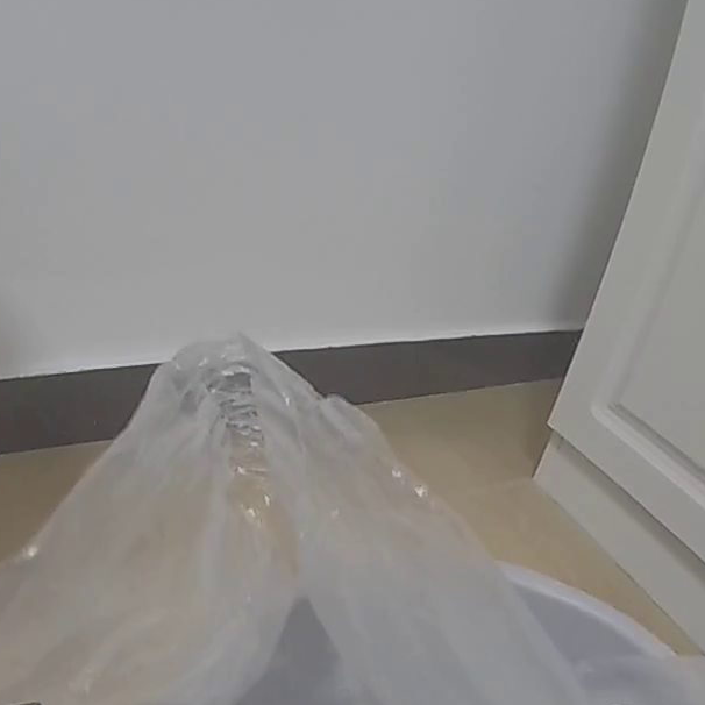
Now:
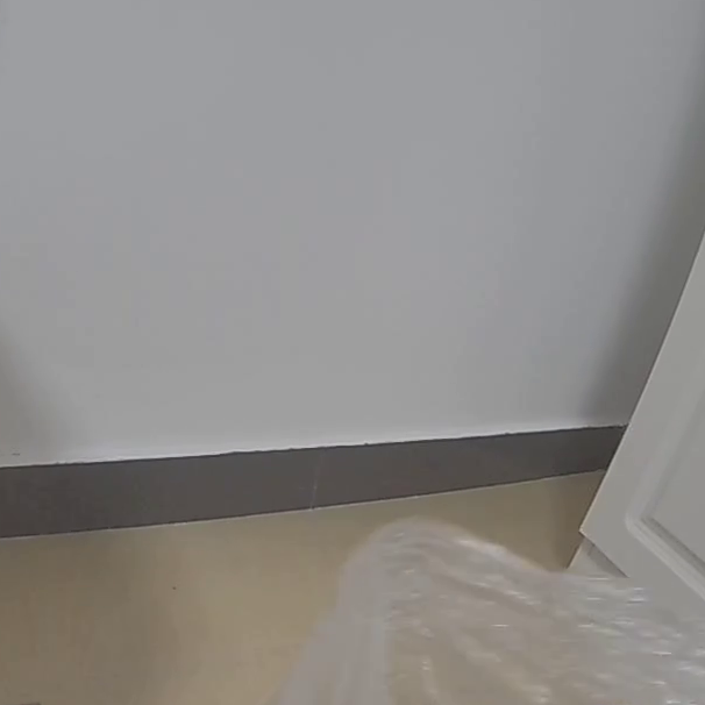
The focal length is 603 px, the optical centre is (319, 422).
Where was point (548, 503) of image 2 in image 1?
[519, 406]
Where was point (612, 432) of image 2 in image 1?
[572, 334]
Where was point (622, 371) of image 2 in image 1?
[580, 278]
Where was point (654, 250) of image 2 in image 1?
[613, 150]
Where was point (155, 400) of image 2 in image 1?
[110, 309]
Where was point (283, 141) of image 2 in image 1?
[224, 39]
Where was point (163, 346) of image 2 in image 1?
[115, 252]
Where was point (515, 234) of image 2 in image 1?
[468, 131]
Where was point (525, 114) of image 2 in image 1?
[471, 9]
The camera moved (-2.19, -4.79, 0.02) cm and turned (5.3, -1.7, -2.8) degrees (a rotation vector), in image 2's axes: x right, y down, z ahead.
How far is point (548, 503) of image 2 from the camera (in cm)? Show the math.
Same point in image 1: (519, 406)
Lens distortion: too large to triangulate
Depth by eye ≈ 87.5 cm
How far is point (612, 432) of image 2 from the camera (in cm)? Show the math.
Same point in image 1: (572, 334)
Lens distortion: too large to triangulate
Depth by eye ≈ 94.3 cm
